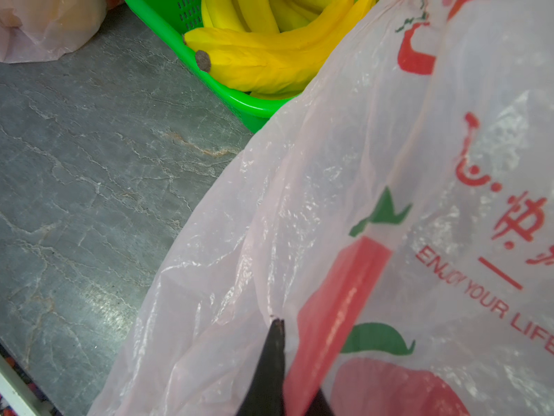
Question: Give me the depth of the spot at pixel <103, 315>.
A. 23.8 cm B. 50.6 cm
Answer: A. 23.8 cm

Question: Estimate the extra distance from the camera to the spot at pixel <44, 141> compared with the spot at pixel <26, 328>.
A. 3.2 cm B. 1.1 cm C. 1.9 cm D. 5.6 cm
Answer: D. 5.6 cm

Question: Please determine how far apart the spot at pixel <103, 315> and the spot at pixel <26, 328> are.
A. 3.9 cm B. 11.4 cm C. 6.7 cm
Answer: C. 6.7 cm

Question: Find the distance between the spot at pixel <273, 43> and the camera.
A. 39.6 cm B. 22.8 cm
Answer: B. 22.8 cm

Question: Compute the depth of the spot at pixel <31, 41> in camera coordinates.
A. 17.8 cm B. 30.9 cm
Answer: B. 30.9 cm

Question: the depth at the spot at pixel <41, 143>?
A. 28.5 cm B. 55.9 cm C. 14.5 cm D. 7.4 cm
Answer: A. 28.5 cm

Question: Find out if the spot at pixel <118, 219> is farther than 10 cm from the camera
A. Yes B. No
Answer: A. Yes

